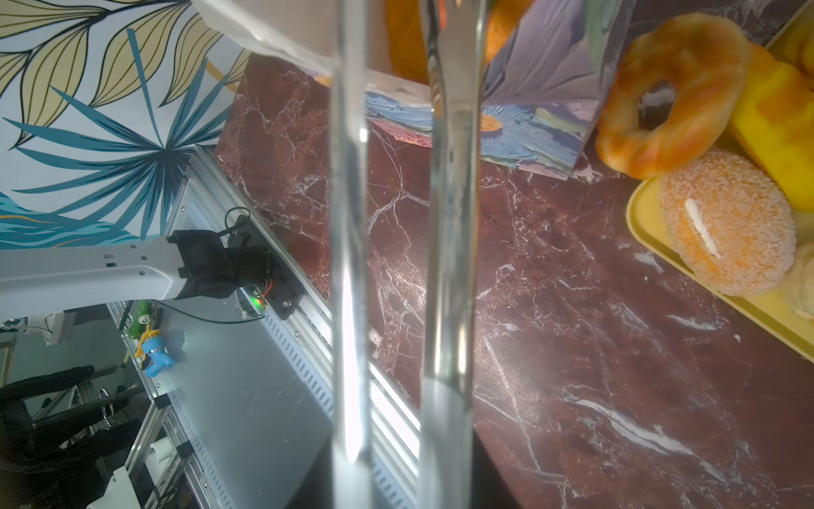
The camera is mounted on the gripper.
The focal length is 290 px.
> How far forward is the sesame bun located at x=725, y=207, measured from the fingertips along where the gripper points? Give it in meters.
0.134
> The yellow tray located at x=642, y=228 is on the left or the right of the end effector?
right
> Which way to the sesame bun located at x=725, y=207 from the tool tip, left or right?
right
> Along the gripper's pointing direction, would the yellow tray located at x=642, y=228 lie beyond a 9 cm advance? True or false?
true
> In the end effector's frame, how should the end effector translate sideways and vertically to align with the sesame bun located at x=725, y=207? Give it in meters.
right: 0.230, up: 0.023
